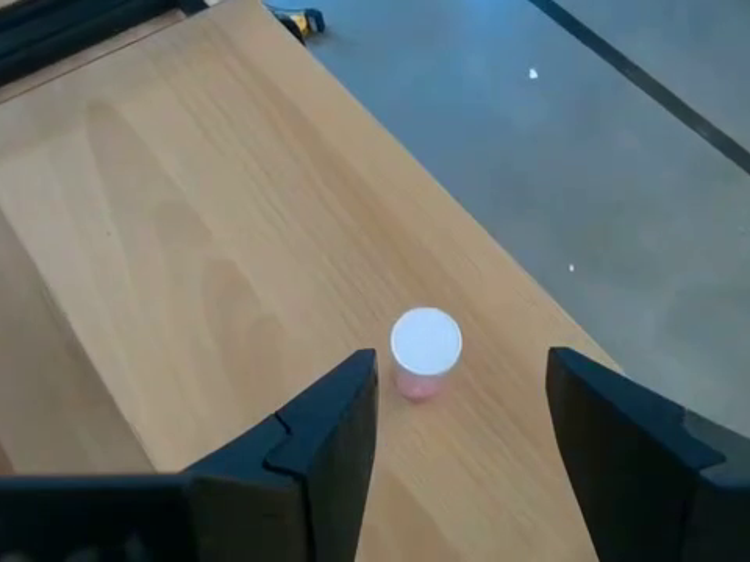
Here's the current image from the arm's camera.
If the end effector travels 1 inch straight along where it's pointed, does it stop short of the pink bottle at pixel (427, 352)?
yes
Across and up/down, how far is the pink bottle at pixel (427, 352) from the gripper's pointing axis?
left 0.4 inches / down 1.3 inches
